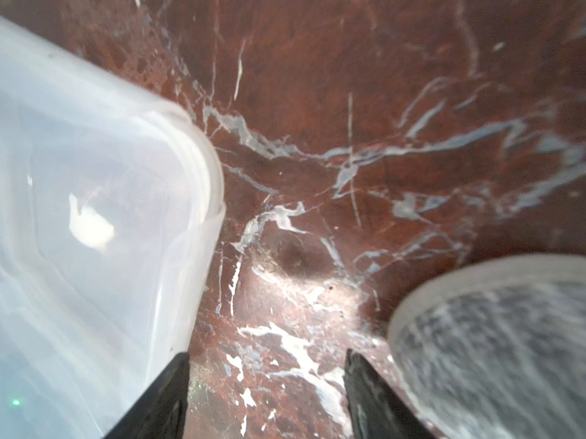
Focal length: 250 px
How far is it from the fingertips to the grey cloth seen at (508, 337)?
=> It measures 0.074m.
